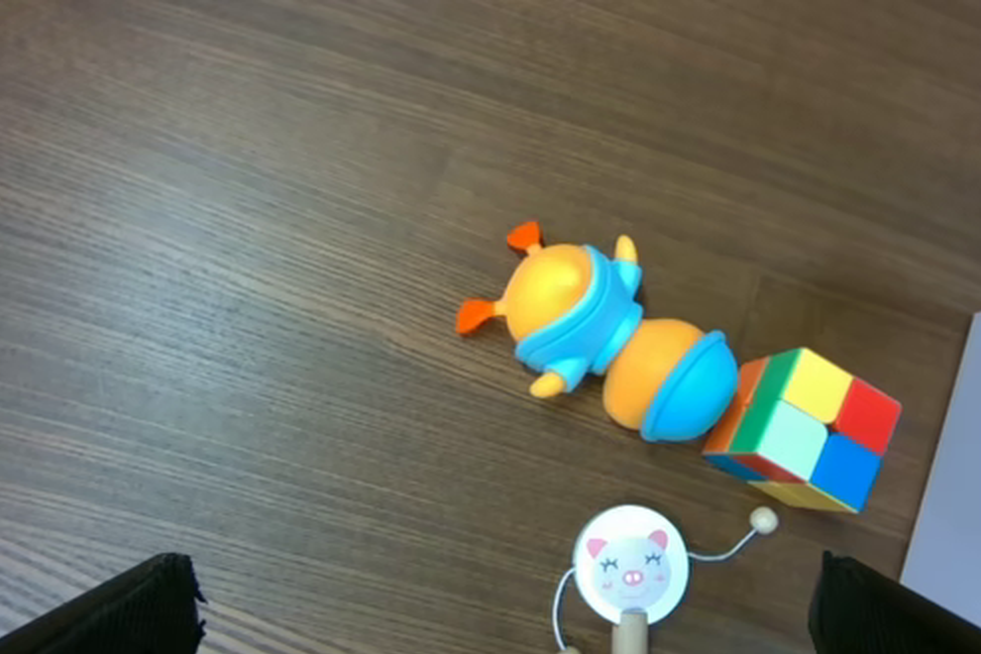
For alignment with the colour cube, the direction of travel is right.
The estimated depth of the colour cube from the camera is 25 centimeters.
